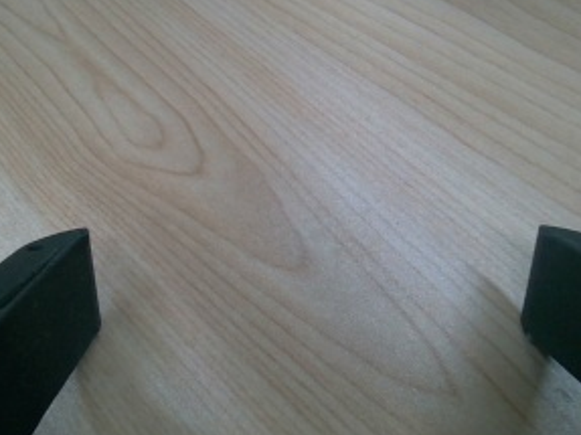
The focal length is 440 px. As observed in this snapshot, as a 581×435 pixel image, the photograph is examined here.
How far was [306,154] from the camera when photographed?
11.6 cm

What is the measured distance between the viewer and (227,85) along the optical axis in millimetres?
125

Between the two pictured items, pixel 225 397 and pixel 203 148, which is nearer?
pixel 225 397

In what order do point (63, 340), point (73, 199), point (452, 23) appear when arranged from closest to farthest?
point (63, 340) → point (73, 199) → point (452, 23)

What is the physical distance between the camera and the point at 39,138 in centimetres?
11.5

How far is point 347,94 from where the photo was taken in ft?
0.413

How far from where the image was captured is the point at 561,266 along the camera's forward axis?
0.254ft

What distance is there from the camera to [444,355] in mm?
95

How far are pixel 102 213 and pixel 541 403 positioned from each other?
10.6cm

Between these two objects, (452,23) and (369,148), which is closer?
(369,148)

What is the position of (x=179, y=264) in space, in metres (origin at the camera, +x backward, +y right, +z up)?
(-0.101, -0.026, -0.011)

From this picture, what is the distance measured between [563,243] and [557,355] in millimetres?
20

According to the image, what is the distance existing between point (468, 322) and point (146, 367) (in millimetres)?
70

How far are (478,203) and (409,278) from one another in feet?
0.091

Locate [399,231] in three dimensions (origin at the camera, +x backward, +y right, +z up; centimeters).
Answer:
(-10.7, 2.6, -0.3)

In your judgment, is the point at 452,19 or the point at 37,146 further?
the point at 452,19

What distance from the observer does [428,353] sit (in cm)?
9.5

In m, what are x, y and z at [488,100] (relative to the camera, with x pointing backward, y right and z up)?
(-0.127, 0.056, 0.033)

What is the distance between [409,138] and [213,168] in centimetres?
5.3

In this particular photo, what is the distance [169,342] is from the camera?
94 millimetres

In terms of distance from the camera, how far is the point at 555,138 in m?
0.122

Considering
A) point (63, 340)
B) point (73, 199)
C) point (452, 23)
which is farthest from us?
point (452, 23)

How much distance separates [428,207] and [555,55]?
0.070 metres
